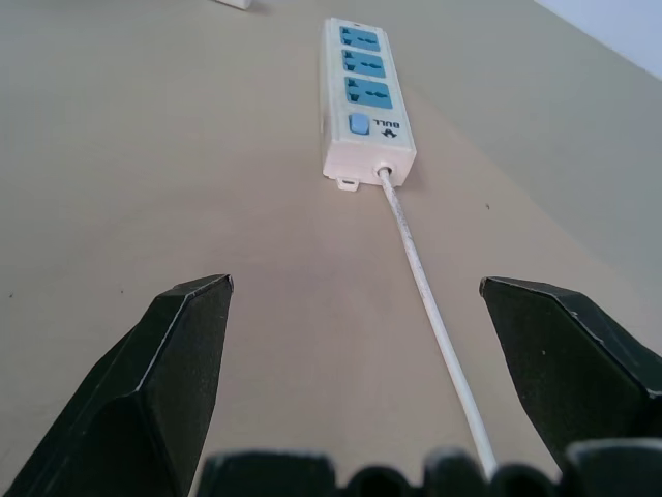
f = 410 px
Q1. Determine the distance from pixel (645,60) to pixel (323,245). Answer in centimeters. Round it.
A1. That's roughly 58 centimeters.

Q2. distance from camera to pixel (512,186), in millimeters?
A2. 336 millimeters or so.

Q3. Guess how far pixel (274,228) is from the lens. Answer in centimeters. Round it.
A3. Looks like 24 centimeters.

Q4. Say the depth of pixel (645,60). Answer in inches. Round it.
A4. Looks like 21 inches.

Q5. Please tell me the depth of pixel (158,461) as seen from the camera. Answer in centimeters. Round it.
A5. Close to 6 centimeters.

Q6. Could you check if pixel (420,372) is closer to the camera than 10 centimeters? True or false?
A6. false

